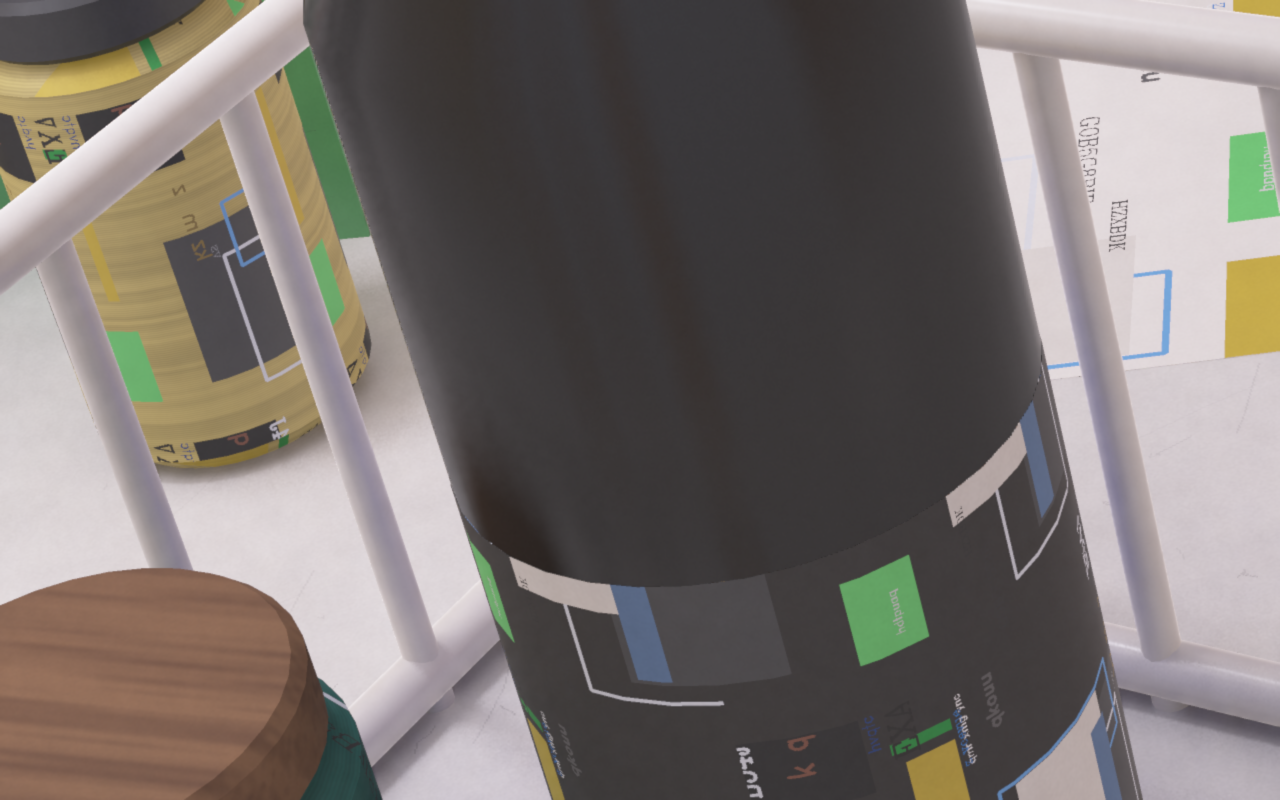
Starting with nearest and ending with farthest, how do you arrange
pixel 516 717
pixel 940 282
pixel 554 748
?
pixel 940 282, pixel 554 748, pixel 516 717

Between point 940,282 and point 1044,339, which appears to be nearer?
point 940,282

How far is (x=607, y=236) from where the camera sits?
53.1 cm

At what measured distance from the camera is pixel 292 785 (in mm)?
593

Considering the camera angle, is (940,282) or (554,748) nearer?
(940,282)

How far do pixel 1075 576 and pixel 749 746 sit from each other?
0.188ft

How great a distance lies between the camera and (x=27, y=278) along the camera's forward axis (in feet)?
3.299

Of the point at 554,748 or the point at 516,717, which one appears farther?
the point at 516,717

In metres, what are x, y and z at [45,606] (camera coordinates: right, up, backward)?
(-0.091, -0.032, -0.629)

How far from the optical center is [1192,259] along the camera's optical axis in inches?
34.97

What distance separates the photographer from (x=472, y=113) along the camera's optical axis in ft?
1.724

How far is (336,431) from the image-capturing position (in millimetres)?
781

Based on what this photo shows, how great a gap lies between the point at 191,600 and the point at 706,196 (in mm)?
133

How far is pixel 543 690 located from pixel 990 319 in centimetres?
8.7

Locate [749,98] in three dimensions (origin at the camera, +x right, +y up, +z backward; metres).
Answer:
(0.014, 0.038, -0.523)

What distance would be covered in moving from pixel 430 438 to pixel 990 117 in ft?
1.146

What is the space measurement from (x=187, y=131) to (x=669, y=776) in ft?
0.642

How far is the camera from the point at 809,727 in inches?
22.60

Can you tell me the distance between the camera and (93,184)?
71.4 cm

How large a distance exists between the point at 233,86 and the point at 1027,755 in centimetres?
22.1

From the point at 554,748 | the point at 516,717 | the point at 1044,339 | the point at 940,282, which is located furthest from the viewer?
the point at 1044,339

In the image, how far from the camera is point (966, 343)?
560mm

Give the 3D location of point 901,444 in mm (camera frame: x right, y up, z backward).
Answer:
(35, -6, -557)
